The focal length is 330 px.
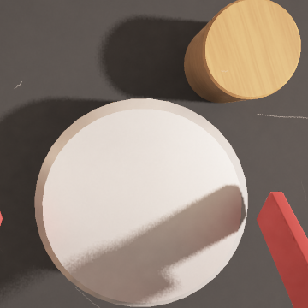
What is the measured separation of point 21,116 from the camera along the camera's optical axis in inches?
5.89

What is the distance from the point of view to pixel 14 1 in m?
0.144

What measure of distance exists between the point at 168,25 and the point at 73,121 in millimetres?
64

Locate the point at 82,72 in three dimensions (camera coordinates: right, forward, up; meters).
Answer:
(-0.034, 0.151, 0.039)

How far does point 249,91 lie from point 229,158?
26 millimetres

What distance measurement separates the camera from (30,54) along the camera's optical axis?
0.482 ft

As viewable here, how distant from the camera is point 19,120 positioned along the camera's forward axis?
0.150 meters

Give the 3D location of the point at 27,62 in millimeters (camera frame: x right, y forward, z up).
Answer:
(-60, 147, 43)

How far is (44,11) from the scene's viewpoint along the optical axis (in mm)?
146

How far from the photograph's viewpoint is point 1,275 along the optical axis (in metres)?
0.157

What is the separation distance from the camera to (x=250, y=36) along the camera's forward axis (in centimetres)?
12.5

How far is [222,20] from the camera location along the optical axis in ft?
0.404
